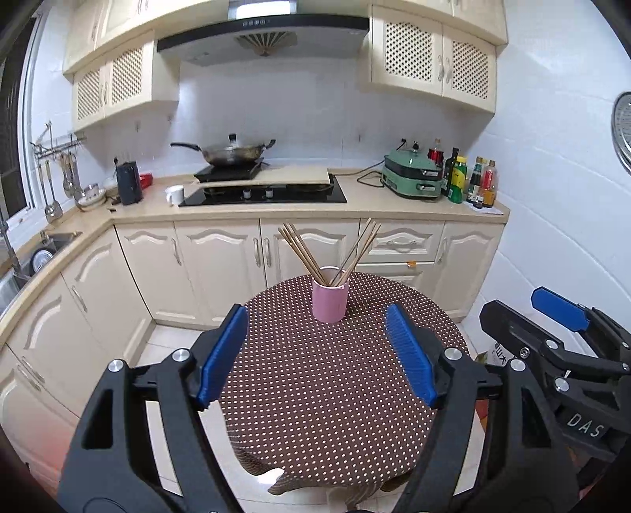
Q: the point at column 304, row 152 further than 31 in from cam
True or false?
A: True
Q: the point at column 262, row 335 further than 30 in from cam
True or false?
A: False
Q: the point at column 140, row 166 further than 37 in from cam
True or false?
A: True
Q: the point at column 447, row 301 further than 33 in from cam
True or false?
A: True
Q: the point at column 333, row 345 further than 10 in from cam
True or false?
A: True
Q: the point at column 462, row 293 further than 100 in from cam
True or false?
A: False
